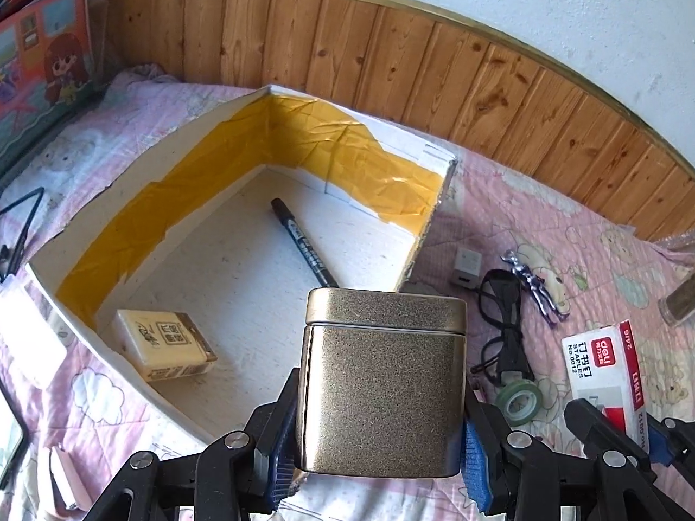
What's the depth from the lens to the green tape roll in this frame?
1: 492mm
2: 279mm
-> 2
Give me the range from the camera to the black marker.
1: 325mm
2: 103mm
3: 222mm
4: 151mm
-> 1
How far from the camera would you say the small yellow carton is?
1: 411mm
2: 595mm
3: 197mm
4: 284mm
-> 3
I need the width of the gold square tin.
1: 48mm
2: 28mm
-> 1
